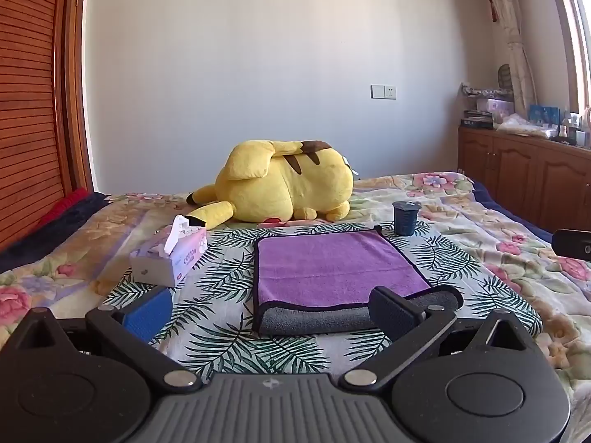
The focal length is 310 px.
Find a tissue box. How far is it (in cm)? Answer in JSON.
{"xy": [159, 268], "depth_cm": 48.2}
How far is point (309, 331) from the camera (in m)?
0.368
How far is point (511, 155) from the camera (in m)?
1.280
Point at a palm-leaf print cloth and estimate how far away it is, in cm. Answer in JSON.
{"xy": [207, 334], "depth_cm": 37.3}
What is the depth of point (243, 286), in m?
0.481
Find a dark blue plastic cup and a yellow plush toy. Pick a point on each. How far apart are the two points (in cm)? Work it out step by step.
Dark blue plastic cup: at (405, 210), depth ≈ 64.0 cm
Yellow plush toy: at (284, 181), depth ≈ 82.8 cm
Difference across the image ≈ 27.7 cm
Depth difference = 82.8 - 64.0 = 18.8 cm
Total distance = √(difference across the image² + depth difference²) = √(27.7² + 18.8²) = 33.5 cm
